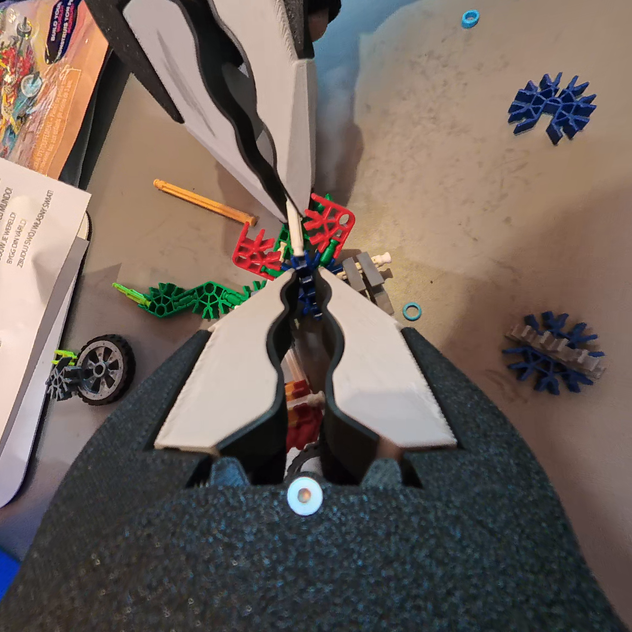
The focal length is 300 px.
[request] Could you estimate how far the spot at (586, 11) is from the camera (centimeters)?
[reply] Approximately 16 cm.
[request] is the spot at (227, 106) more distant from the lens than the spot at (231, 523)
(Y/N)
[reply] Y.
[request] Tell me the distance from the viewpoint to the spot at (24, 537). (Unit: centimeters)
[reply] Approximately 20 cm.
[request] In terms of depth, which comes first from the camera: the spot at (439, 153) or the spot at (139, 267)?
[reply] The spot at (439, 153).
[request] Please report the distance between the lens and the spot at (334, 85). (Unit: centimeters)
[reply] Approximately 19 cm.
